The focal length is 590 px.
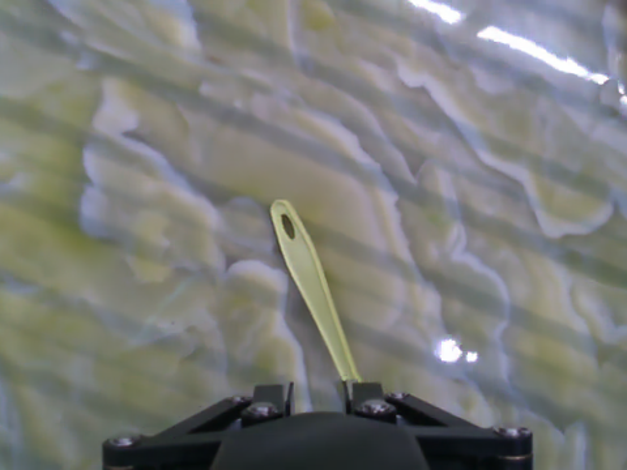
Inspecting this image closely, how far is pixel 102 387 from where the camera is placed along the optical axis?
304 millimetres

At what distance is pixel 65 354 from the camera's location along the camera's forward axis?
303 mm

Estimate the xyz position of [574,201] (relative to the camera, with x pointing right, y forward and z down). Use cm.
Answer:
(14.2, 31.8, -1.8)

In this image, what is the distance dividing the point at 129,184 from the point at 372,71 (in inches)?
5.50

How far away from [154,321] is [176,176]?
7.5 cm

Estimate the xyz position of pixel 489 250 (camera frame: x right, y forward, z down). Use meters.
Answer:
(0.095, 0.316, 0.008)

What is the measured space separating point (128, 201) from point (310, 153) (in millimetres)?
97

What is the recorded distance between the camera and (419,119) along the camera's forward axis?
1.028 feet

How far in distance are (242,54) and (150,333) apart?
15.2 centimetres

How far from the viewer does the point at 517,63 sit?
0.316 m

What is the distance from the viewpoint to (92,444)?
0.303m

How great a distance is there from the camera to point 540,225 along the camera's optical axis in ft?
1.040

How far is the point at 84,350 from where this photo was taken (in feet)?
0.996

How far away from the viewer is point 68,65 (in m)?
0.304

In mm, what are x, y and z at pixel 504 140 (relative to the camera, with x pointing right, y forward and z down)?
(103, 316, -51)

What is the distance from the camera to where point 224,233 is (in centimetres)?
30.8

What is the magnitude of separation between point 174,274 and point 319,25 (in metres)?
0.151

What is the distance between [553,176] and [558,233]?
0.031 m
